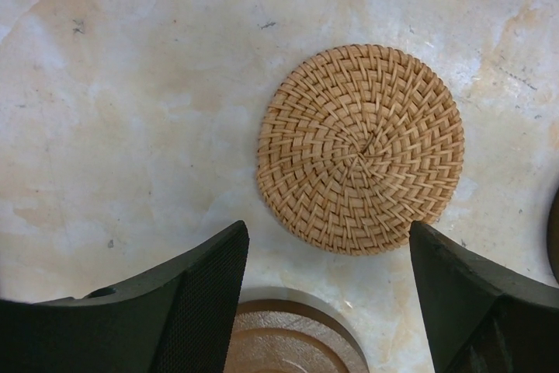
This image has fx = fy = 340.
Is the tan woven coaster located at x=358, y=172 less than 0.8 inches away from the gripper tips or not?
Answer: No
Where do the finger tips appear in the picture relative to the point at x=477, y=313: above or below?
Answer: Above
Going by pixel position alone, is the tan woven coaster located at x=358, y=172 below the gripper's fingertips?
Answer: No
